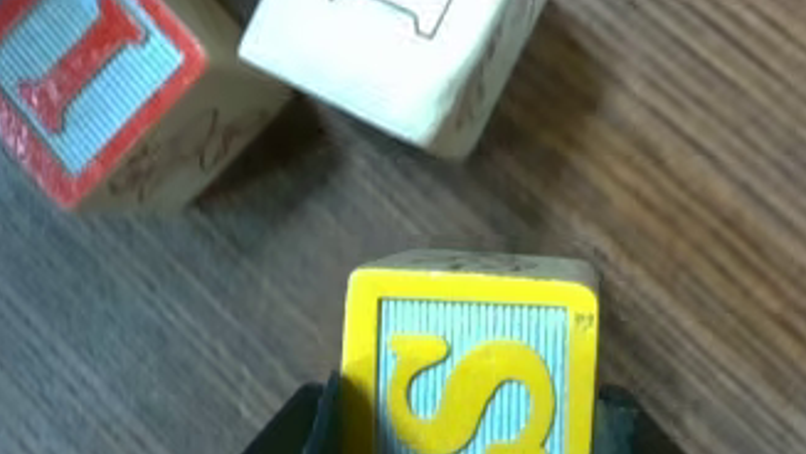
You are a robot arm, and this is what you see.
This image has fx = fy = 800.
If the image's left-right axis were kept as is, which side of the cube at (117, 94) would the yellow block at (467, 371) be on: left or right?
right
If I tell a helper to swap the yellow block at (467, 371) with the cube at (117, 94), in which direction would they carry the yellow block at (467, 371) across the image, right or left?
left
